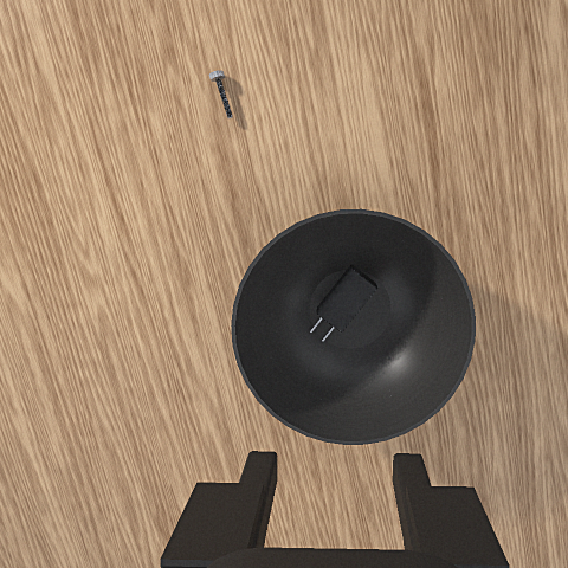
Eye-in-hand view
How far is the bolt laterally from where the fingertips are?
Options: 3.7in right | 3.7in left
3.7in left
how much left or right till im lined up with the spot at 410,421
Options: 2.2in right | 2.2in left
2.2in right
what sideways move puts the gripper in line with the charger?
0.3in right
